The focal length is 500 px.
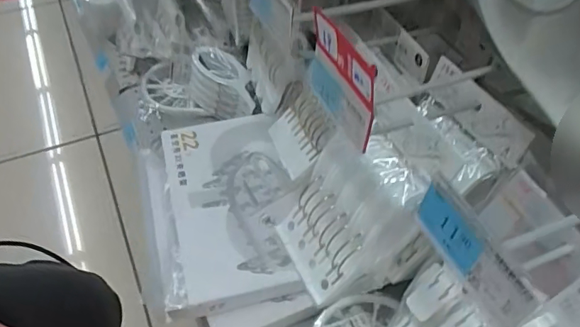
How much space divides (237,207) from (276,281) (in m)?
0.13

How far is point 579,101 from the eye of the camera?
0.34m

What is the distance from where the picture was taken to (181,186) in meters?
0.76

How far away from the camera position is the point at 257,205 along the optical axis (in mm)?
748

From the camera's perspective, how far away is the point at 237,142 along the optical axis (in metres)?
0.82

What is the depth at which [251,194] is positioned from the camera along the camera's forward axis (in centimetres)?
76.0

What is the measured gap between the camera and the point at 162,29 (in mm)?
1008

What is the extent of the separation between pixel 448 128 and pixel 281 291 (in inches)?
12.85

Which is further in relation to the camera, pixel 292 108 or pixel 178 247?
pixel 178 247

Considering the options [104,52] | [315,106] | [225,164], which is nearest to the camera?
[315,106]

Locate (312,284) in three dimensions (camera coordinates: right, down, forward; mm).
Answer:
(22, 120, 501)

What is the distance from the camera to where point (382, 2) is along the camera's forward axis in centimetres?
48.9

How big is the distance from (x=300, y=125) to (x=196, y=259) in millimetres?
251

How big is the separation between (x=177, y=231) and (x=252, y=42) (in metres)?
0.29

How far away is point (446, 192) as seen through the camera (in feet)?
0.90

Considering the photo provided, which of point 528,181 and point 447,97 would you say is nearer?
point 528,181

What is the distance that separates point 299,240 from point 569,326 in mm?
248

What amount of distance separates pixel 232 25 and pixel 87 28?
0.55 meters

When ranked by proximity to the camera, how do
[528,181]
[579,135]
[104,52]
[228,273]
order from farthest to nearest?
[104,52], [228,273], [528,181], [579,135]

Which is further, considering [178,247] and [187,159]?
[187,159]

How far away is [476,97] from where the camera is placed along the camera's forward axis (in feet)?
1.48

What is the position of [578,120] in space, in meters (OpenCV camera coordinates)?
(0.193, -0.029, 0.344)

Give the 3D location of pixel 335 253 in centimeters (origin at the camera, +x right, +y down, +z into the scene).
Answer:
(4.4, 8.6, 48.6)
